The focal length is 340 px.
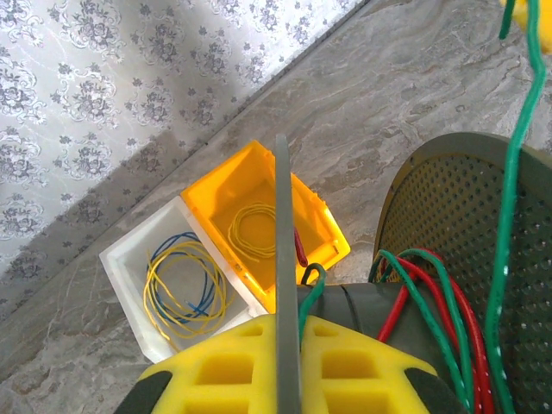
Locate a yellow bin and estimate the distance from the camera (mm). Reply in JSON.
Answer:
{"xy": [216, 194], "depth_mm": 454}

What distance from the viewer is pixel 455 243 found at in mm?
123

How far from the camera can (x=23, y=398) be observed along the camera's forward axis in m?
0.43

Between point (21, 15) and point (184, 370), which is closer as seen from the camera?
point (184, 370)

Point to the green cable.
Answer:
(509, 198)

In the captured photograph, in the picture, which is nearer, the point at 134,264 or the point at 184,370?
the point at 184,370

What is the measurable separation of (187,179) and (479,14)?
1.853 feet

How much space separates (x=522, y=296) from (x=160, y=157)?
52.7cm

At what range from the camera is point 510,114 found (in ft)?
1.54

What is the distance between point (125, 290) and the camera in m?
0.38

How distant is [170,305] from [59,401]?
181 mm

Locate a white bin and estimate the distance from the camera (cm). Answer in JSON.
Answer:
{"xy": [129, 258], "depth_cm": 42.2}

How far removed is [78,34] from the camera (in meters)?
0.37

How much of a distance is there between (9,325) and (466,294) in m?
0.60

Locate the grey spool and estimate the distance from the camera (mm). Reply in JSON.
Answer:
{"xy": [449, 223], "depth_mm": 127}

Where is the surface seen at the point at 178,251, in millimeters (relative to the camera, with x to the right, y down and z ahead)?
(-131, 57, 438)

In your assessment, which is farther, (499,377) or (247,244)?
(247,244)

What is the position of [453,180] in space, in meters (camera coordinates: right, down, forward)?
(0.063, -0.010, 0.123)

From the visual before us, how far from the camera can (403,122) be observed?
500 millimetres

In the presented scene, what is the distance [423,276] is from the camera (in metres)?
0.13

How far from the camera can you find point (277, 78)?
613mm
